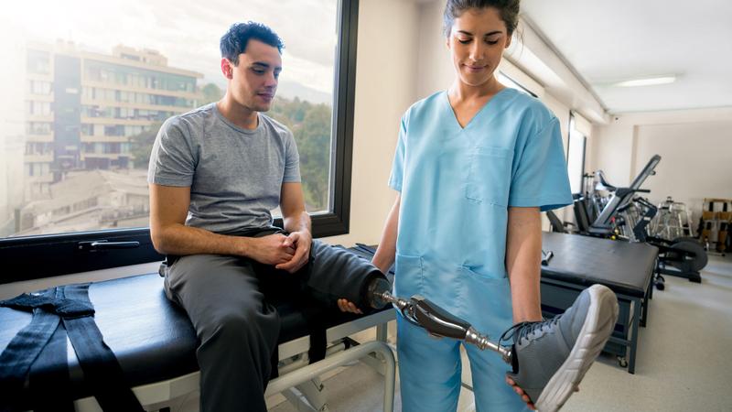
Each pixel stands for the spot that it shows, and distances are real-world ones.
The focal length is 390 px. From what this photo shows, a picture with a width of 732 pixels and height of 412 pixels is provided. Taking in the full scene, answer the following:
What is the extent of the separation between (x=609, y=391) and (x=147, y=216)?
2480mm

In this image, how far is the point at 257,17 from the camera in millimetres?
1893

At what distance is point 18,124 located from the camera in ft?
4.20

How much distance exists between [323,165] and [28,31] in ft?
4.41

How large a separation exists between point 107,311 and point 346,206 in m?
1.40

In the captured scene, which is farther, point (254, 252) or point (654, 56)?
point (654, 56)

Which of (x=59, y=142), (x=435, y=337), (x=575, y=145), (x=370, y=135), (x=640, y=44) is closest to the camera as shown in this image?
(x=435, y=337)

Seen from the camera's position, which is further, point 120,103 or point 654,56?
point 654,56

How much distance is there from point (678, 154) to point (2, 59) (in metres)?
9.41

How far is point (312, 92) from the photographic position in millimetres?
2172

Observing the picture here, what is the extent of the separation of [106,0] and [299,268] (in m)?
1.23

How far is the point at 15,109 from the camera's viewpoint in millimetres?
1272

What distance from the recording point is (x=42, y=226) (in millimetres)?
1346

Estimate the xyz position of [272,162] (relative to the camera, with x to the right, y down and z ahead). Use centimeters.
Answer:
(-33, -15, 138)

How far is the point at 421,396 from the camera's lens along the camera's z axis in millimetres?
1049

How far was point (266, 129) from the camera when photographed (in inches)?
55.5

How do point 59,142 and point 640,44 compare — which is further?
point 640,44

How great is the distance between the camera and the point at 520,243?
3.08ft

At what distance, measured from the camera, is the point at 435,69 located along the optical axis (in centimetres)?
256

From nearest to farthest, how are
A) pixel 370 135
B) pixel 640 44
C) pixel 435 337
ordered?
pixel 435 337
pixel 370 135
pixel 640 44

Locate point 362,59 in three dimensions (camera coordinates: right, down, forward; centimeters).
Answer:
(-2, -85, 229)

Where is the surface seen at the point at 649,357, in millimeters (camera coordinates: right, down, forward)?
(1857, 993, 2562)

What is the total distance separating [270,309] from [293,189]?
625 millimetres
